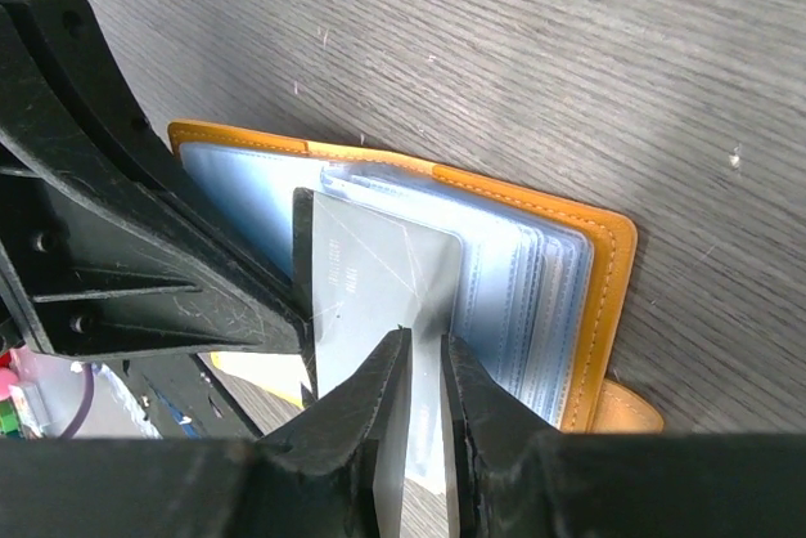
(1) Is the horizontal gap from the card holder located at (x=598, y=406) to the right edge bigger than half the image width?
Solution: no
(2) Someone sees this photo reflected in a mirror. Which half, left or right, should they look at to find the part of the card holder located at (x=598, y=406)?
Solution: left
